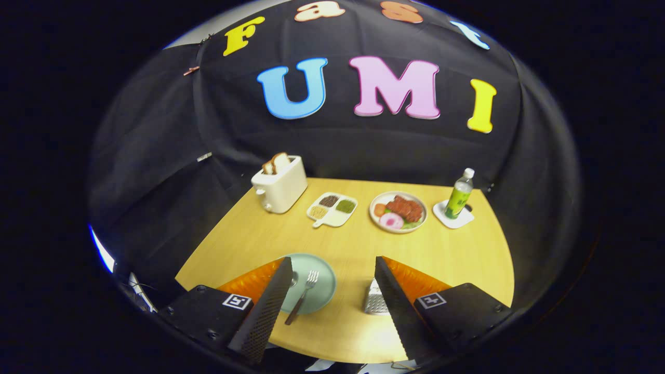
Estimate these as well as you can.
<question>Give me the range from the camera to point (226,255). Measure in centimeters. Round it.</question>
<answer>Roughly 46 cm.</answer>
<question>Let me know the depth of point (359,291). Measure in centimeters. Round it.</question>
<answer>The camera is 35 cm from point (359,291).</answer>
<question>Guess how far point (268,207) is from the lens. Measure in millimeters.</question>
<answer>614 mm from the camera.</answer>
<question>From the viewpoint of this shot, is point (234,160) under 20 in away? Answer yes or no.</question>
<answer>no</answer>
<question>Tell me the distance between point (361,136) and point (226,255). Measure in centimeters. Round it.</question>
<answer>That's roughly 73 cm.</answer>
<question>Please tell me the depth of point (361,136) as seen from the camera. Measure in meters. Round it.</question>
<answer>It's roughly 0.66 m from the lens.</answer>
